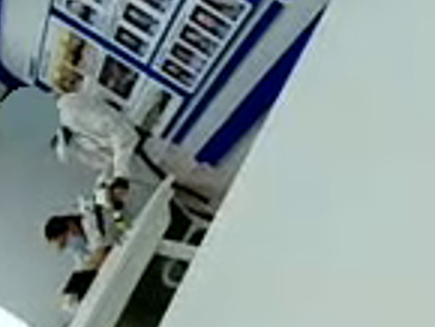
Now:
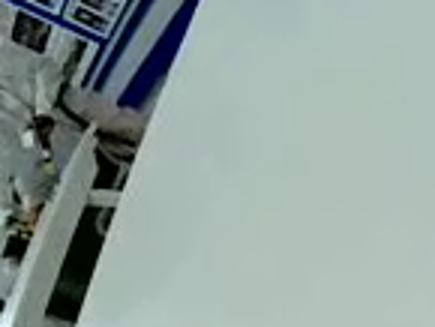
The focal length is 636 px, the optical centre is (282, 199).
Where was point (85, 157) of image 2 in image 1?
[159, 207]
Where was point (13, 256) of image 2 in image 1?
[74, 293]
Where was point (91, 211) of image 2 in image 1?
[159, 260]
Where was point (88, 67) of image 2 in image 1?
[170, 119]
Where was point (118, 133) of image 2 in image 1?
[195, 188]
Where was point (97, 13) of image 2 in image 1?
[185, 67]
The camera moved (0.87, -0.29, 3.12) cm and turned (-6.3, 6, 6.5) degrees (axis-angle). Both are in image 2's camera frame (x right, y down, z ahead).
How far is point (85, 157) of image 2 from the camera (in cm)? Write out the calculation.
Match in image 1: (159, 207)
Lens distortion: too large to triangulate
Depth by eye: about 204.8 cm
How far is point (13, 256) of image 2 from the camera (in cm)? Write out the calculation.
Match in image 1: (74, 293)
Lens distortion: too large to triangulate
Depth by eye: about 301.0 cm
